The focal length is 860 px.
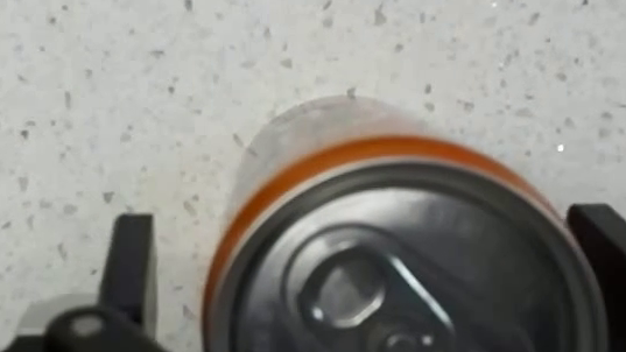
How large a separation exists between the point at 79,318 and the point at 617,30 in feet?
0.54

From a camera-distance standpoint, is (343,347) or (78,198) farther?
(78,198)

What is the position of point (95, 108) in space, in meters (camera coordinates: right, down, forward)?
(-0.058, -0.018, 0.223)

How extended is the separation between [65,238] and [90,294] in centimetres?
1.7

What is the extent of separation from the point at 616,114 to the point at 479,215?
0.12 meters

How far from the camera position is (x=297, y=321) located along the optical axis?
0.12 m

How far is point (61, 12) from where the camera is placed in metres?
0.22

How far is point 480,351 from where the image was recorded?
0.13 meters

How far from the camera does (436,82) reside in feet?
0.74

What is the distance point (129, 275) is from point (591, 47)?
14.6 centimetres

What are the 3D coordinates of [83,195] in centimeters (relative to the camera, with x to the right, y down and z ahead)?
(-6.2, 0.5, 22.6)

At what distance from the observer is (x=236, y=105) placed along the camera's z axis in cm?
22.5

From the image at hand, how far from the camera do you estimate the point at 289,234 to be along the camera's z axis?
0.401 feet

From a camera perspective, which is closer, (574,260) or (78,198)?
(574,260)

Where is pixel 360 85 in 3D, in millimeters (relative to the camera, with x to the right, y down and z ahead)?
(12, -24, 226)

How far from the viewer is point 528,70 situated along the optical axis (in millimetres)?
228

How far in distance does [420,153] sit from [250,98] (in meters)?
0.11

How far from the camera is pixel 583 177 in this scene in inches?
9.15

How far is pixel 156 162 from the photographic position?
0.740 feet

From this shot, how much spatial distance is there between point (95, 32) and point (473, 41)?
0.322 ft
